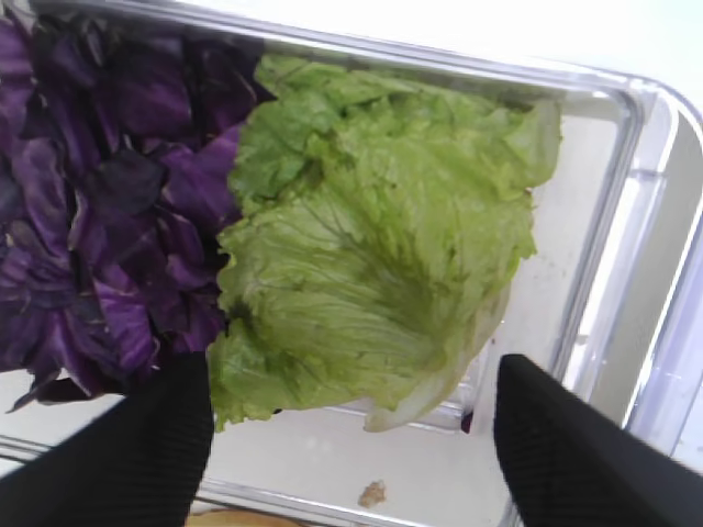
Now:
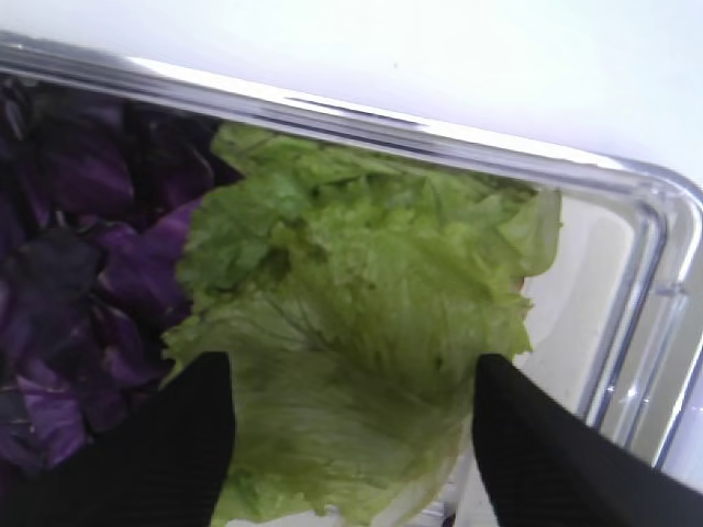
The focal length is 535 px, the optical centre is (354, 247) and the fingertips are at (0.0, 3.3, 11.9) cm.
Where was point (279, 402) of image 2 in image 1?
[316, 300]
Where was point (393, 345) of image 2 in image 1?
[413, 238]
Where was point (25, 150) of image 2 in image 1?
[103, 77]
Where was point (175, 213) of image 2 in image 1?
[225, 134]
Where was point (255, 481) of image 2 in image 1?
[296, 373]
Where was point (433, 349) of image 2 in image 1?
[447, 242]
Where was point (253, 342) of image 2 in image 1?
[293, 243]
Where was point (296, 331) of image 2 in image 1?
[329, 232]
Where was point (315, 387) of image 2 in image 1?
[347, 284]
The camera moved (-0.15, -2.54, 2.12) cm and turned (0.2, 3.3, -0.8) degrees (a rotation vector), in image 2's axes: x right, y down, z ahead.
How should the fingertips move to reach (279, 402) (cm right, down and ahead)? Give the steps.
In image 1: (316, 300)
Lens distortion: small
With the camera's turn undone = (316, 300) rotated by (-0.2, -3.3, 0.8) degrees = (284, 301)
Parallax in y = 301 − 402 = -101 px
Pixels from centre = 301 − 247 = 54 px
Depth = (focal length × move down − pixels from centre × move ahead) / parallax = (535 × (-2.54) − 54 × 2.12) / (-101) = (-1358.9 − 114.48) / (-101) = -1473.38 / (-101) = 14.6 cm
Right of the camera = (x − centre x) × depth / focal length = (279 − 354) × 14.6 / 535 = -2.0 cm
Down from the camera = (y − centre y) × depth / focal length = (402 − 247) × 14.6 / 535 = 4.2 cm
Offset = (right, down, depth) − fingertips = (-2.0, 4.2, 14.6) − (0.0, 3.3, 11.9) = (-2.0, 0.9, 2.7) cm
Would closing now pinch that exact spot? no
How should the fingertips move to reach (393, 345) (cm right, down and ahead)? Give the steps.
In image 1: (413, 238)
Lens distortion: small
With the camera's turn undone = (413, 238) rotated by (-0.2, -3.3, 0.8) degrees = (382, 241)
Parallax in y = 241 − 345 = -104 px
Pixels from centre = 241 − 247 = -6 px
Depth = (focal length × move down − pixels from centre × move ahead) / parallax = (535 × (-2.54) − (-6) × 2.12) / (-104) = (-1358.9 − (-12.72)) / (-104) = -1346.18 / (-104) = 12.9 cm
Right of the camera = (x − centre x) × depth / focal length = (393 − 354) × 12.9 / 535 = 0.9 cm
Down from the camera = (y − centre y) × depth / focal length = (345 − 247) × 12.9 / 535 = 2.4 cm
Offset = (right, down, depth) − fingertips = (0.9, 2.4, 12.9) − (0.0, 3.3, 11.9) = (0.9, -0.9, 1.0) cm
Would closing now pinch that exact spot? maybe
